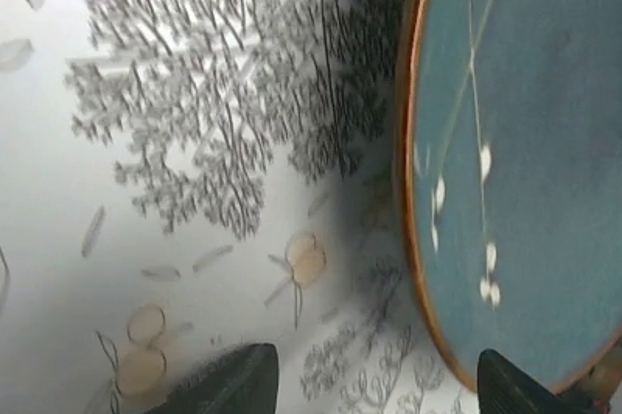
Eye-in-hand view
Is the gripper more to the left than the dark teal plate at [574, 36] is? Yes.
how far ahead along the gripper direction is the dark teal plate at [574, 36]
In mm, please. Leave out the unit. 103
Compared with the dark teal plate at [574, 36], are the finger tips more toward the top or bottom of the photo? Bottom.
